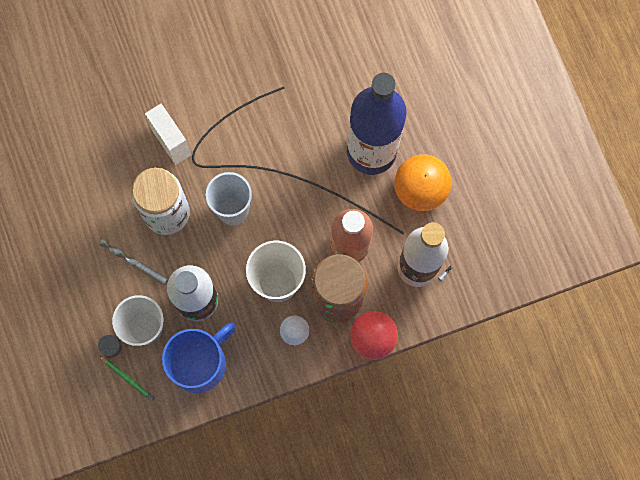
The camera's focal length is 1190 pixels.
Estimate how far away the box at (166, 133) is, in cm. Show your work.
Actual size ≈ 9.3 cm
Endpoints: (151, 109), (184, 159)
Size in pixels = sqrt((184 - 151)^2 + (159 - 109)^2) = 60 px
Distance = focal length * actual size / size in pixels = 1190 * 9.3 / 60 = 184.4 cm
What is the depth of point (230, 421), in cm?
241.0
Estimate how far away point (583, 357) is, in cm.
244.2
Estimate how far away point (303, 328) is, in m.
1.709
